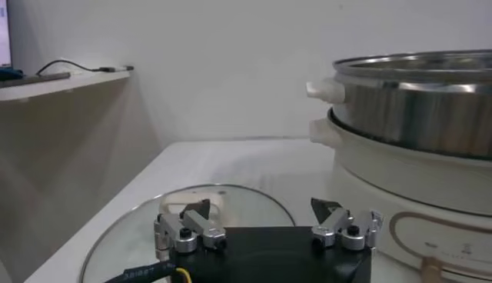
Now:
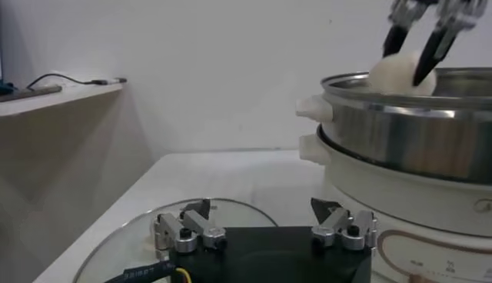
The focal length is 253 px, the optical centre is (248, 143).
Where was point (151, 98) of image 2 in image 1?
[158, 86]
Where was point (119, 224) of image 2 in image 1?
[128, 208]
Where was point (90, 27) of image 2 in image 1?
[97, 14]
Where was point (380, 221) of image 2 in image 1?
[392, 203]
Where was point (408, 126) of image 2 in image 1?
[425, 103]
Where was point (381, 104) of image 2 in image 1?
[396, 80]
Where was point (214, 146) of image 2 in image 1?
[221, 134]
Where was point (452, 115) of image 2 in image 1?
[471, 90]
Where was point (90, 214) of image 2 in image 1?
[99, 202]
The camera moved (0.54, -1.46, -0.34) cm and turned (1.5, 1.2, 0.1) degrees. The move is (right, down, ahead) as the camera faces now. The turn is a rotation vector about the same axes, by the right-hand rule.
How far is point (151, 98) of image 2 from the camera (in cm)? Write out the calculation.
Match in image 1: (158, 86)
Lens distortion: small
Without the rotation = (158, 86) rotated by (-1.5, -1.2, -0.1) degrees = (152, 93)
Parallax in y = 93 - 98 = -5 px, too small to triangulate
Depth ≈ 70.6 cm
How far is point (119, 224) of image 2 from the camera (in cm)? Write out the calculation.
Match in image 1: (128, 208)
Lens distortion: small
Without the rotation = (128, 208) rotated by (-1.5, -1.2, -0.1) degrees = (121, 216)
Parallax in y = 216 - 224 = -8 px, too small to triangulate
Depth ≈ 43.9 cm
